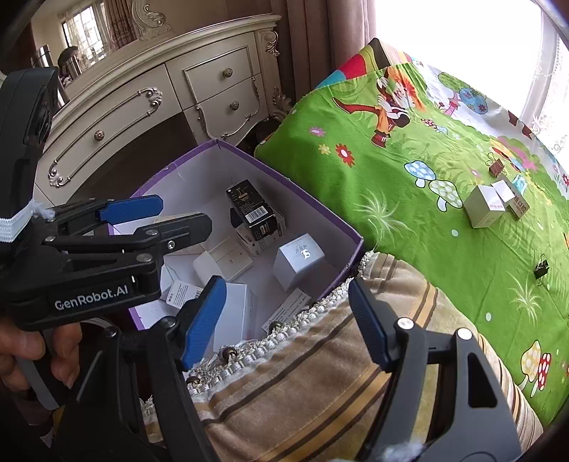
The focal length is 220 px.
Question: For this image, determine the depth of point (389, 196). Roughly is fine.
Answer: 25 centimetres

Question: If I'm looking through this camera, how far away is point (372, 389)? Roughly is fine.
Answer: 8 centimetres

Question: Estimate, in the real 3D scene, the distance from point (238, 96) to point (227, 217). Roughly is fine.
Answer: 40 centimetres

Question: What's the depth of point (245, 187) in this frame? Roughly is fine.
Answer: 32 centimetres

